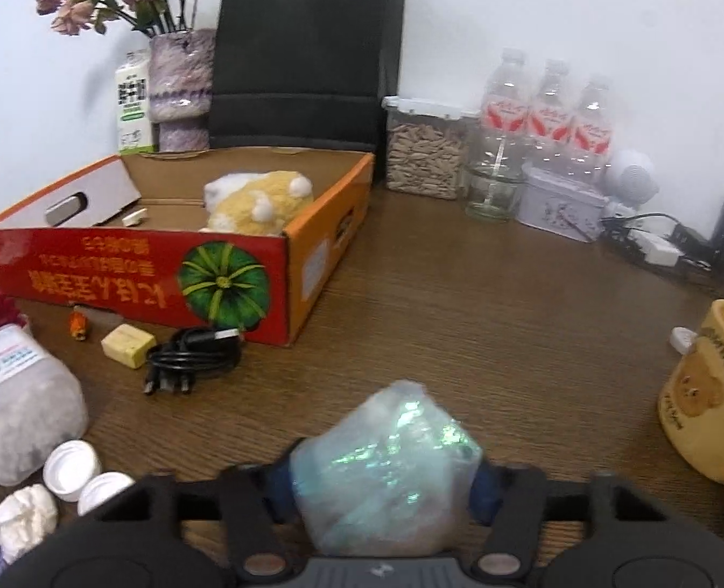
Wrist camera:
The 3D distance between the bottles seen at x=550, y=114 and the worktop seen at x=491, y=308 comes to 14 inches.
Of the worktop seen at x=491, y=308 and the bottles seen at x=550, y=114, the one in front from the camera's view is the worktop.
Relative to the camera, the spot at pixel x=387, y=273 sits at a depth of 12 inches.
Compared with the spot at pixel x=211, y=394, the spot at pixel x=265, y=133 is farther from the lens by 13 inches.
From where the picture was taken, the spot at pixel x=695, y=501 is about 5 inches away.
